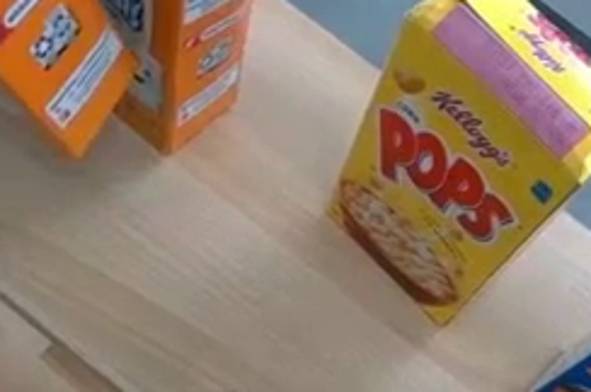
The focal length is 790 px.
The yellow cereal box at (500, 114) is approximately 7.2 centimeters in width.
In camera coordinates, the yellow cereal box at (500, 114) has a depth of 23.5 centimeters.
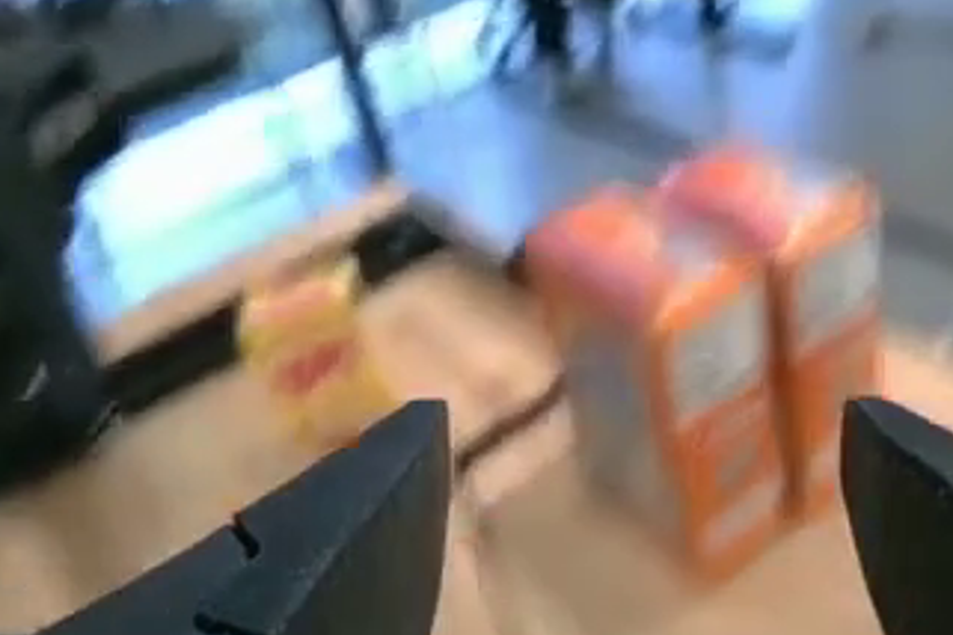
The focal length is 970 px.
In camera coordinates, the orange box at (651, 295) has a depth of 27.8 centimeters.
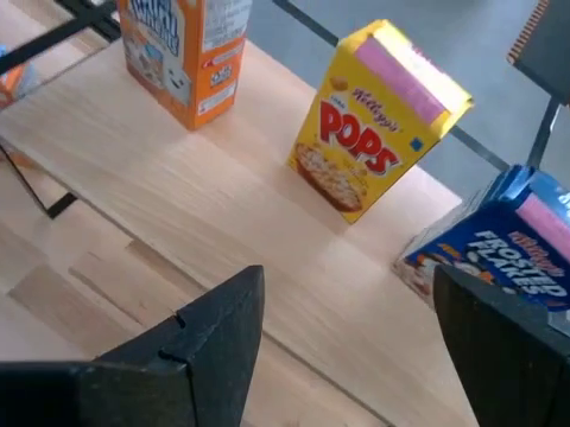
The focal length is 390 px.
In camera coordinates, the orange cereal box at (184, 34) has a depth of 21.7 centimeters.
